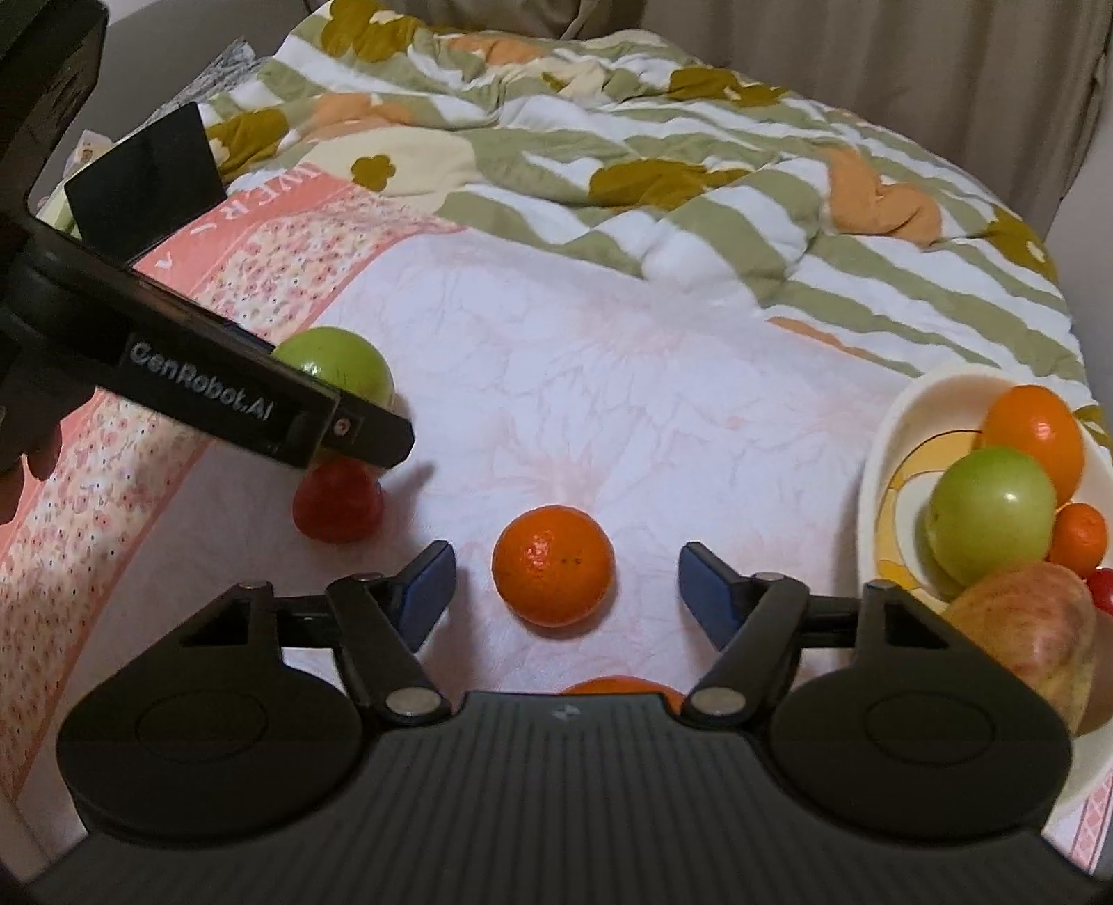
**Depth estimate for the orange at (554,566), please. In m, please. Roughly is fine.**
0.14 m

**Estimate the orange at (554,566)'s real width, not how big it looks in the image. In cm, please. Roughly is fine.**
4 cm

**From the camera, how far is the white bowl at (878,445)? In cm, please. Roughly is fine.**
16 cm

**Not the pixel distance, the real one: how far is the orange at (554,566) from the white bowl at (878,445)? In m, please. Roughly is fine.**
0.12 m

